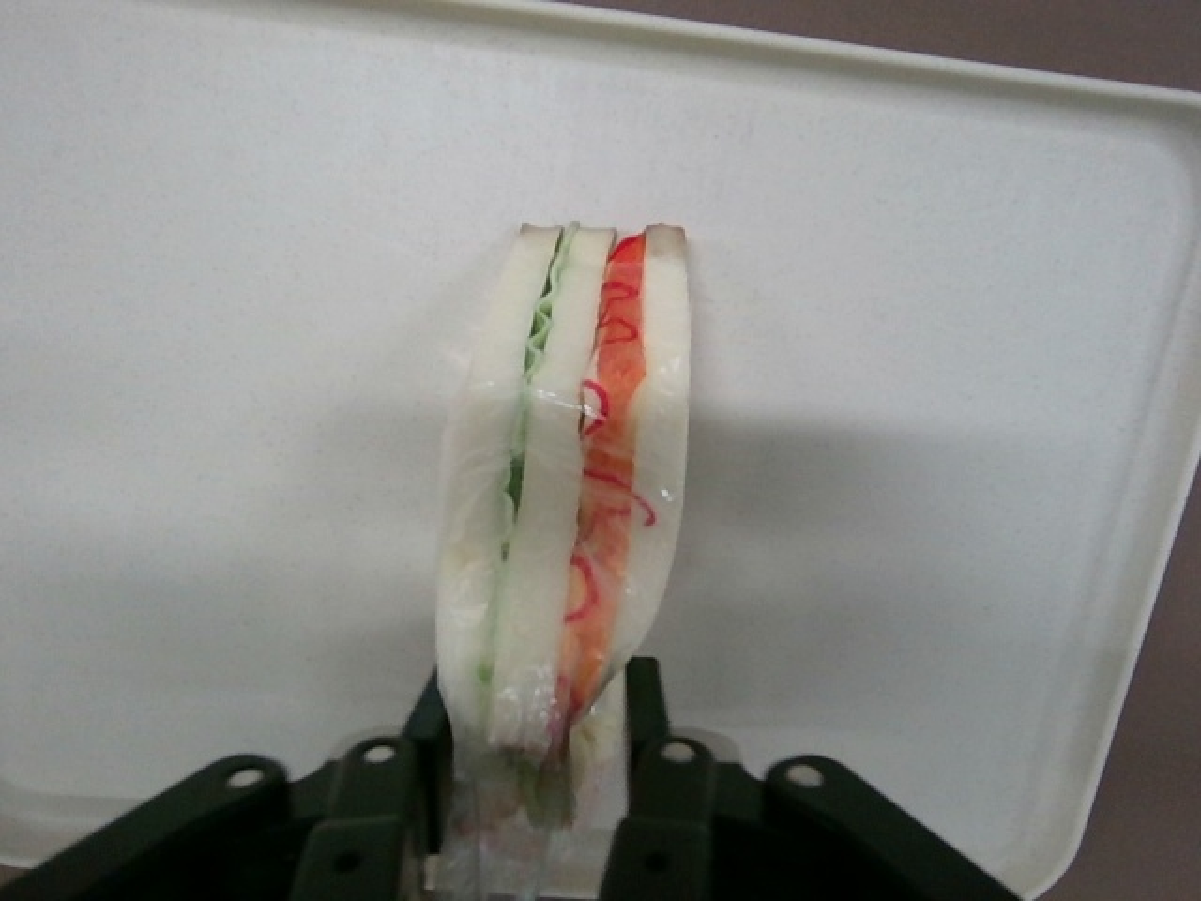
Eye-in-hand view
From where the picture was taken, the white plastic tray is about 0.213 m away.
